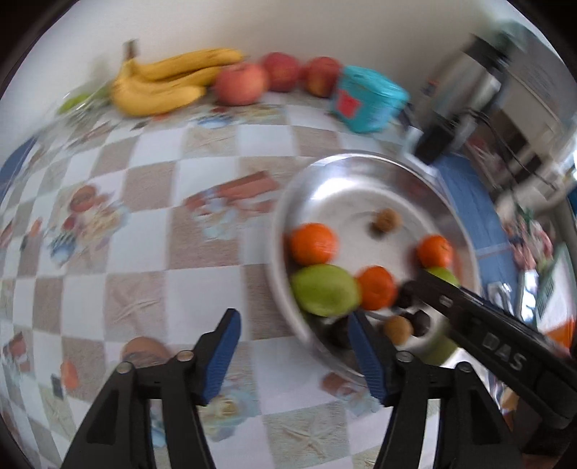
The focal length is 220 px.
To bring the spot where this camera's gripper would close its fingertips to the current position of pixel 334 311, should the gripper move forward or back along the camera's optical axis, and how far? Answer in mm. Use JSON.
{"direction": "forward", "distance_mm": 20}

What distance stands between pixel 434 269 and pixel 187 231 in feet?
0.756

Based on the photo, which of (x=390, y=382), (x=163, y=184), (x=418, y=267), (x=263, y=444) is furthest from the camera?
(x=418, y=267)

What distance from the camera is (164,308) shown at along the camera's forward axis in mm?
152

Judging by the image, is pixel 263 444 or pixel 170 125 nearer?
pixel 263 444

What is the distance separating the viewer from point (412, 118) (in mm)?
323

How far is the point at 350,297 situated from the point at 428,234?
0.508 ft

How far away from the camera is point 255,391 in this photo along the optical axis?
142mm

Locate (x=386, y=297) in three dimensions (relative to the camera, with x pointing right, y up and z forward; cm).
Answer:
(7.3, -3.4, 15.9)

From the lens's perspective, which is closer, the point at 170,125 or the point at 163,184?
the point at 163,184

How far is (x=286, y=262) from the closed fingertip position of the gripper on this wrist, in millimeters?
43

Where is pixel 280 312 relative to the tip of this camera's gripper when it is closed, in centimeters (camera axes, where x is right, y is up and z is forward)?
(-0.9, -1.1, 3.9)

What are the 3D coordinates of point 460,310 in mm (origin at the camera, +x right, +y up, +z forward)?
(96, -32, 97)

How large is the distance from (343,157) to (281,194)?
0.085m

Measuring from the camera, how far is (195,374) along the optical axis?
66 millimetres

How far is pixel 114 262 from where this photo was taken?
154 millimetres

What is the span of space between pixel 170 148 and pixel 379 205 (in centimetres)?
24.9

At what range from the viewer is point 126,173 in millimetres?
185

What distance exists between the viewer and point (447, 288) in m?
0.113

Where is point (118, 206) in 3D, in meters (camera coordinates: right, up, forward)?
(-0.179, 0.049, 0.172)

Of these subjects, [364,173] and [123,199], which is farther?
[364,173]

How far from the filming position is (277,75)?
0.256 metres

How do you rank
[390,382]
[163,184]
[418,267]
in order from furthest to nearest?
[418,267] > [163,184] > [390,382]

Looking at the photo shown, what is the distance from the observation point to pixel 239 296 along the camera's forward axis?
0.168 m

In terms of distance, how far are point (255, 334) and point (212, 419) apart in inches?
3.13

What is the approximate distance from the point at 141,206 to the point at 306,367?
20.9 cm

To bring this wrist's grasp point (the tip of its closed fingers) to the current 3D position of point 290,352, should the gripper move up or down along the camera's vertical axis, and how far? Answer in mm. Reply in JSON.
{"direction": "down", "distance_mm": 41}
